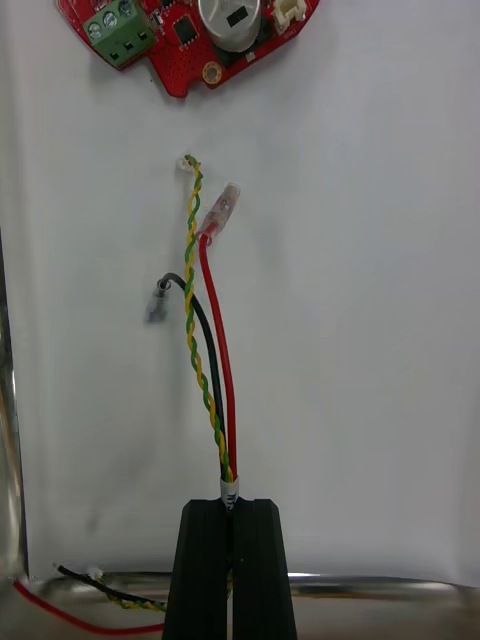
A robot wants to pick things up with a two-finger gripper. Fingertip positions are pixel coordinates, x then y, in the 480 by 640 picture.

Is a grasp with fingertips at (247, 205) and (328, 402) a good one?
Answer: No

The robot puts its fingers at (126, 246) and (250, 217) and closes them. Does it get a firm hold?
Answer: No

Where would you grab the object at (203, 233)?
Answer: [[157, 278], [257, 395]]

